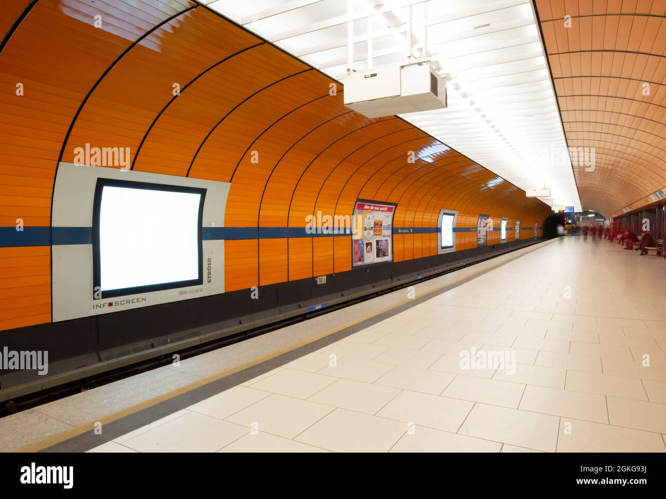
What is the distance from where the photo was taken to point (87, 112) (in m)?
4.84

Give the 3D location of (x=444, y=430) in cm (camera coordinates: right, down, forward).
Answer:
(92, 149, 337)

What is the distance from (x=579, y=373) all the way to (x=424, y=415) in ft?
7.21

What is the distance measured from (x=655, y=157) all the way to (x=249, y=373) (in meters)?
13.9

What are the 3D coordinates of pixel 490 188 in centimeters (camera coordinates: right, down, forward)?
(803, -310, 2080)

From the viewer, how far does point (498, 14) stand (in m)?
4.88

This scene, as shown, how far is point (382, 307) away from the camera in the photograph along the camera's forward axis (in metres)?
8.71

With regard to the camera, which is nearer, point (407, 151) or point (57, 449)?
point (57, 449)

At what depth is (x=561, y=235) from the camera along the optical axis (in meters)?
59.3

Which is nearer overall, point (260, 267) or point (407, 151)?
point (260, 267)

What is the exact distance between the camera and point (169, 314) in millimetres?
6656

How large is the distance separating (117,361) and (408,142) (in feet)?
26.1

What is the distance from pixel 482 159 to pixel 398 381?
11.3 metres

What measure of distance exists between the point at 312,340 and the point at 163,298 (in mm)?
2485

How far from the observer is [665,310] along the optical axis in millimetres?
7742

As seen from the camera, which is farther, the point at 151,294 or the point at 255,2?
the point at 151,294

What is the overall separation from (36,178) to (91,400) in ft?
8.53

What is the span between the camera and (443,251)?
1906cm

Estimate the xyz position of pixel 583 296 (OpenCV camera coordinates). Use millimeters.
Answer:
(5870, 1100, 9571)

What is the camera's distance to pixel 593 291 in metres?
10.2

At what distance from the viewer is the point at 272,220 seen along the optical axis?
8900 millimetres
